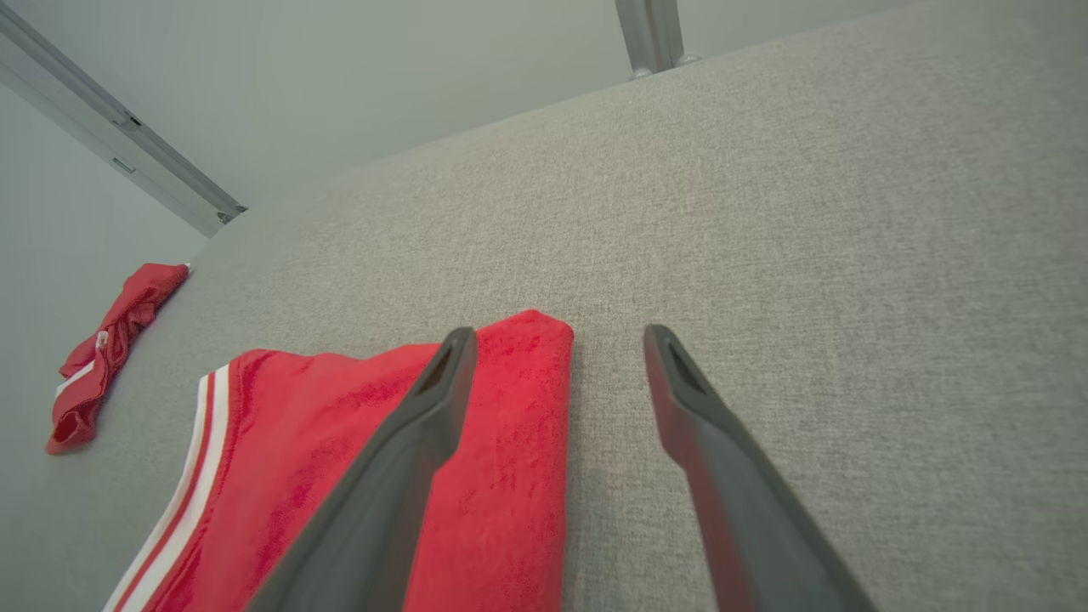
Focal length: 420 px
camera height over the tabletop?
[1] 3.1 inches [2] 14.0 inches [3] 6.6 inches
3
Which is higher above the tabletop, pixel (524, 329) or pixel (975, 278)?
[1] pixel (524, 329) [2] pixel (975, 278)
1
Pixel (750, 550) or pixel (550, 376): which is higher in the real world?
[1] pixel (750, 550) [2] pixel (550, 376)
1
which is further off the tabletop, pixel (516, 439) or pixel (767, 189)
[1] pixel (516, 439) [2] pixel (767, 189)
1
